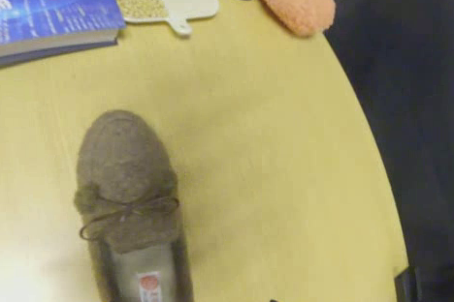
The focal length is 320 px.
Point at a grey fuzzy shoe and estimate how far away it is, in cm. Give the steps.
Position in the image: (124, 174)
Edges: (89, 244), (182, 231)
Size in pixels = √((182 − 89)² + (244 − 231)²) = 94 px
True size ≈ 6.7 cm
Distance from the camera = focal length × true size ÷ size in pixels = 320 × 6.7 ÷ 94 = 22.8 cm
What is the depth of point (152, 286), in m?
0.208
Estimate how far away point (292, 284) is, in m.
0.350
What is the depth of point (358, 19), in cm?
74.3
